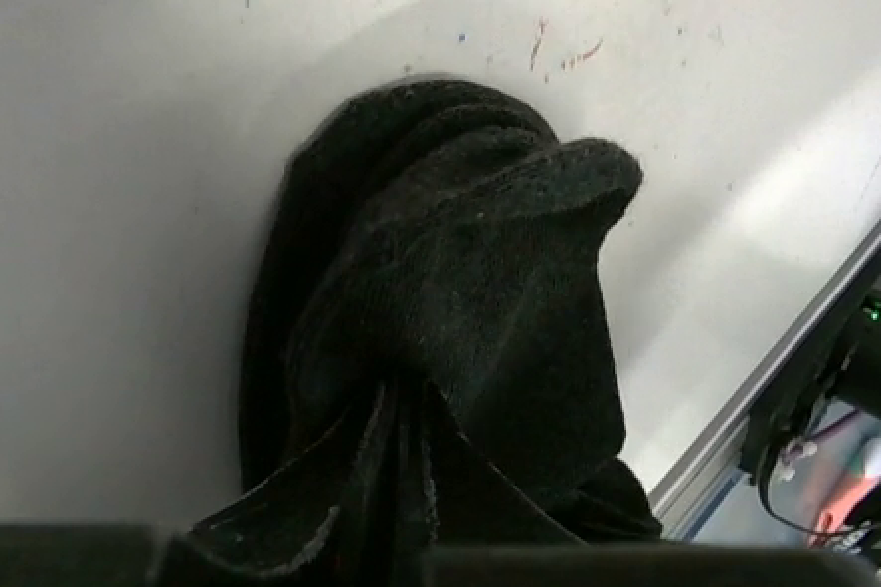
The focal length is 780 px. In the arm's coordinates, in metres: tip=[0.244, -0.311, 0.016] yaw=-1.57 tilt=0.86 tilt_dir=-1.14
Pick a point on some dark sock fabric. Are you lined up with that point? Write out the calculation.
Dark sock fabric: at (426, 295)
Spot straight below the gripper: (376, 374)
Error right in the picture ≈ 0.001 m
Error up in the picture ≈ 0.023 m
Picture right, in the arm's axes = (cos(yaw), sin(yaw)) = (cos(-1.57), sin(-1.57)) = (0.001, -1.000)
Picture up, in the arm's axes = (-sin(yaw), cos(yaw)) = (1.000, 0.001)
Move = error right × picture right + error up × picture up = 0.001 × (0.001, -1.000) + 0.023 × (1.000, 0.001) = (0.023, -0.001) m
Target = tip + move = (0.244, -0.311) + (0.023, -0.001) = (0.267, -0.312) m
Distance to move = √(0.023² + (-0.001)²) = 0.023 m
Lined up (within 0.02 m)? 0.023 ≥ 0.02, so no
